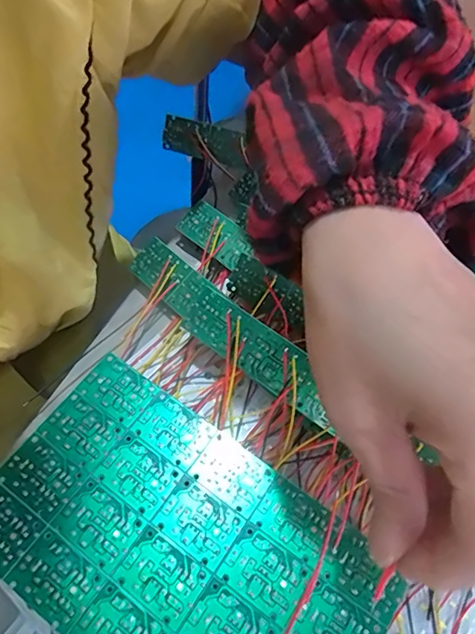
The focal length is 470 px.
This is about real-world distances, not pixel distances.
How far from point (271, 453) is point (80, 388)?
0.100m

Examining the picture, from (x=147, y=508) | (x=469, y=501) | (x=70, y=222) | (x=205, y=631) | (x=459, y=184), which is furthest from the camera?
(x=70, y=222)

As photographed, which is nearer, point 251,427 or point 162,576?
point 162,576

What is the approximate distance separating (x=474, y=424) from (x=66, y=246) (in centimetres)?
21.3

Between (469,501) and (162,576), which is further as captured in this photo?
(162,576)

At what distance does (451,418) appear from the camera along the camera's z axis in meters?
0.120

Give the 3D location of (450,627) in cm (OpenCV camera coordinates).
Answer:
(9.3, 13.6, 20.4)

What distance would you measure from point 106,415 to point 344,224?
14.6cm

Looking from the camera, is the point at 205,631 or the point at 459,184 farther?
the point at 205,631

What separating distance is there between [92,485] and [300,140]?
170 millimetres

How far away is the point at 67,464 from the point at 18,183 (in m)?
0.132

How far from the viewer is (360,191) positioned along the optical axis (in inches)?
6.00

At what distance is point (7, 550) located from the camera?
19.7 cm

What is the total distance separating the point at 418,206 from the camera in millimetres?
158

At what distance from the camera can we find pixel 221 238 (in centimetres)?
29.6

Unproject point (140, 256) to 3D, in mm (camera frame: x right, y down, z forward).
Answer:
(-59, -37, 286)

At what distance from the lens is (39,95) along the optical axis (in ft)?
0.634

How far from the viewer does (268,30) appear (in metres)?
0.230

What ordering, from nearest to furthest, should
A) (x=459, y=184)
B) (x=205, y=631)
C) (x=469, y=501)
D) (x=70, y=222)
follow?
(x=469, y=501) → (x=459, y=184) → (x=205, y=631) → (x=70, y=222)

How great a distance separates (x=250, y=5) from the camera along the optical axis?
22.7 centimetres

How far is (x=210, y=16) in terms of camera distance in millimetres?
225

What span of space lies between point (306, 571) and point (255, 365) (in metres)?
0.095

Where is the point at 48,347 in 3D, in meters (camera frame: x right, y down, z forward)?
(-0.129, 0.021, 0.321)
